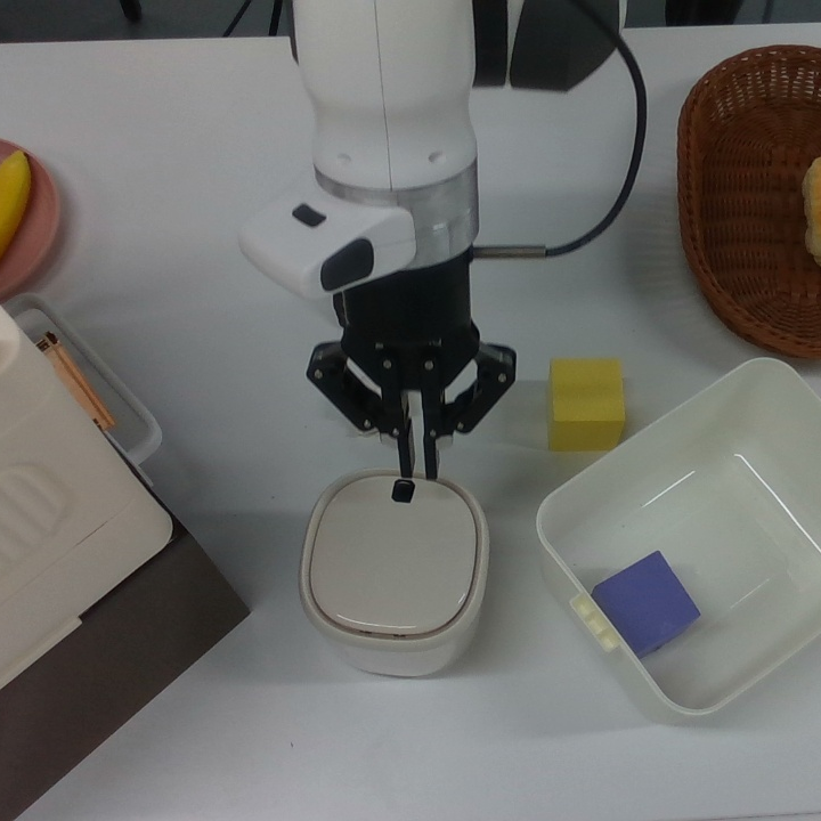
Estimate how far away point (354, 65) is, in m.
0.472
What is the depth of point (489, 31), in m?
0.545
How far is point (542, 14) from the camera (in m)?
0.539
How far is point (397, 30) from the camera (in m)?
0.461
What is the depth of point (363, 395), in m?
0.661
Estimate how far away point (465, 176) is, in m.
0.527
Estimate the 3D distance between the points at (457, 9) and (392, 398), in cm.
24.3
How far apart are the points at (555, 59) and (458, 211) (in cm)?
10.5
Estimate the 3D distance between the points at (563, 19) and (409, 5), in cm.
11.4
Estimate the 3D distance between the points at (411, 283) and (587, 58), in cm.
15.9
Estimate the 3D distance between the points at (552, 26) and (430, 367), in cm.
20.4
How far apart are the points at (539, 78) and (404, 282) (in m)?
0.142
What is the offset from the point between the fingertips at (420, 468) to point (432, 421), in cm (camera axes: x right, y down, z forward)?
1.1, -3.2, -4.3
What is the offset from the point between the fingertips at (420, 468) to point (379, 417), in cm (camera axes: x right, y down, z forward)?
-2.4, -3.4, -3.6
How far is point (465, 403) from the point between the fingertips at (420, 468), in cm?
6.3
